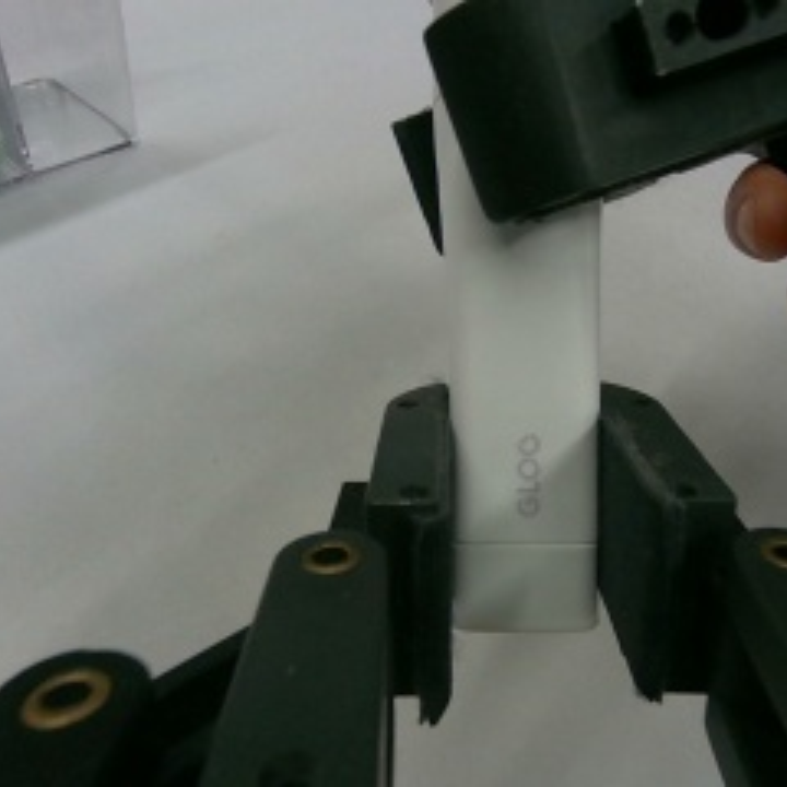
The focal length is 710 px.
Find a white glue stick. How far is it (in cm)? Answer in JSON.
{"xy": [526, 431], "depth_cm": 7.9}
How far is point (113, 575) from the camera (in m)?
0.152
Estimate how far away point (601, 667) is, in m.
0.160
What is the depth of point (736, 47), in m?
0.079
